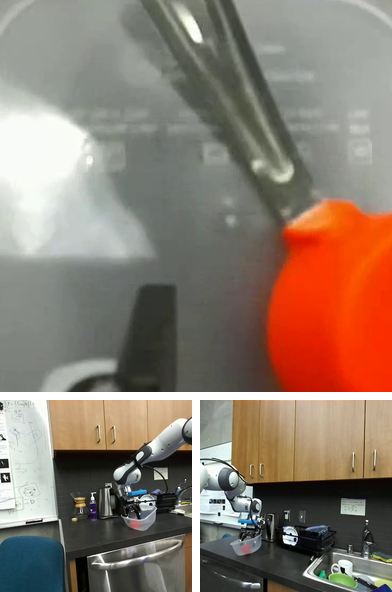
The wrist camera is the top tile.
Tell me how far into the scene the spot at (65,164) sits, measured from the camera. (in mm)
201 mm
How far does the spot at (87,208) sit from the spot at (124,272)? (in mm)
19 mm
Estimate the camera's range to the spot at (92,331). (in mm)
196 mm
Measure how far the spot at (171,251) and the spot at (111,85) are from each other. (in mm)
46 mm
